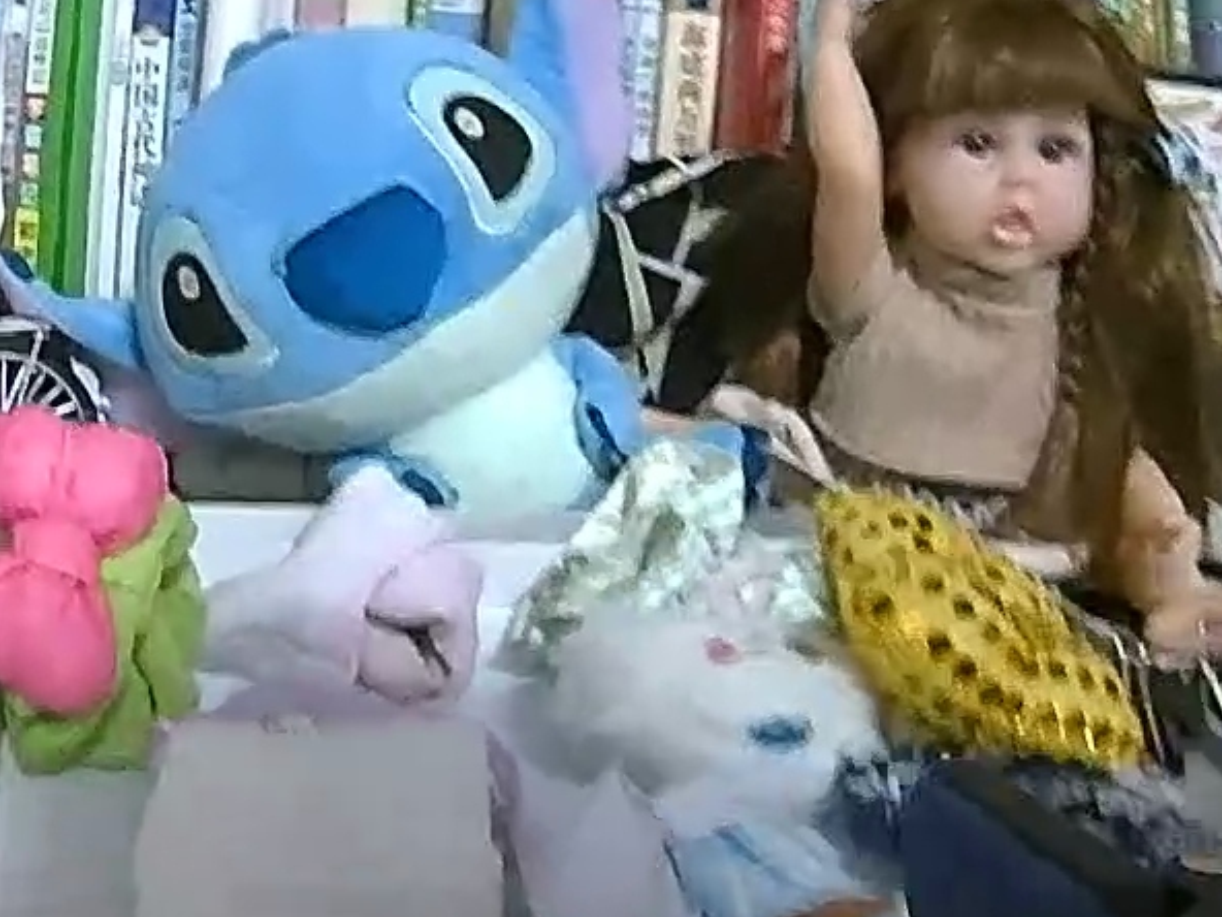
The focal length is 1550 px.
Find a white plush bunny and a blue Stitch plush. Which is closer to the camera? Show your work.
White plush bunny: pixel (709, 701), depth ≈ 34.5 cm
Blue Stitch plush: pixel (358, 255), depth ≈ 43.5 cm
Comparison: 34.5 < 43.5
Closer: white plush bunny
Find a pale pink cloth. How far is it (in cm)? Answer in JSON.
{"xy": [374, 595], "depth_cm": 39.2}
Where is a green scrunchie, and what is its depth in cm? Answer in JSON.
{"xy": [153, 622], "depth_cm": 35.5}
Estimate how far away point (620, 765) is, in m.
0.341
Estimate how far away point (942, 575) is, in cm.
35.6
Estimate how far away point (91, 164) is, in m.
0.549
